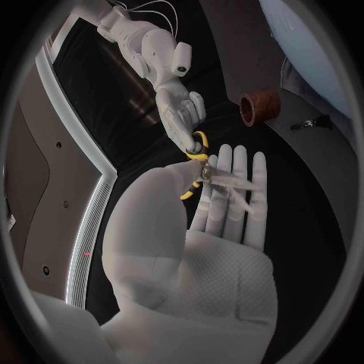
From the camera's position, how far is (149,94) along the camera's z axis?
894 millimetres

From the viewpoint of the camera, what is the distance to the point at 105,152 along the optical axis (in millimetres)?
1300

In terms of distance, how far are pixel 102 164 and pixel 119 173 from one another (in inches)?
12.26

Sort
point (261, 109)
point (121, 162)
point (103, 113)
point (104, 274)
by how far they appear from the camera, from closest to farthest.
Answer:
point (261, 109)
point (104, 274)
point (103, 113)
point (121, 162)

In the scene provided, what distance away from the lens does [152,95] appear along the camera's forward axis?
0.901 meters

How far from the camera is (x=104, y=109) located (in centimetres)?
91.9

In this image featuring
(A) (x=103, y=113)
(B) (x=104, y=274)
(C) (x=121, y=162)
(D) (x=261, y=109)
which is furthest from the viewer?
(C) (x=121, y=162)

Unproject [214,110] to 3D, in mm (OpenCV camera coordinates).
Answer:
(321, -594, 938)

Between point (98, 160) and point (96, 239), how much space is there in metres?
0.871

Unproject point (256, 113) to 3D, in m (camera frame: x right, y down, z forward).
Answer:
(0.201, -0.151, 0.215)

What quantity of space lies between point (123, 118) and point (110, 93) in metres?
0.295

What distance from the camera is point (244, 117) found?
281mm

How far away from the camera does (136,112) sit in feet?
3.296

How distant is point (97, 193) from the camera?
1.134 meters

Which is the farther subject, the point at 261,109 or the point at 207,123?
the point at 207,123

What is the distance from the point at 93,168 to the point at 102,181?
0.217 m

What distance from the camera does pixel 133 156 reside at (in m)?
1.373

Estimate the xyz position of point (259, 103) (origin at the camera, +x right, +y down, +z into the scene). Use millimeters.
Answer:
(209, -172, 203)

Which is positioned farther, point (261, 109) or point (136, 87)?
point (136, 87)

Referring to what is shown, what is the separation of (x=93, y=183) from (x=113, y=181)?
340mm

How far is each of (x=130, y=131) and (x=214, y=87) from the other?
103.6 cm

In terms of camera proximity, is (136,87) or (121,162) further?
(121,162)

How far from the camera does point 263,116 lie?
0.717 feet
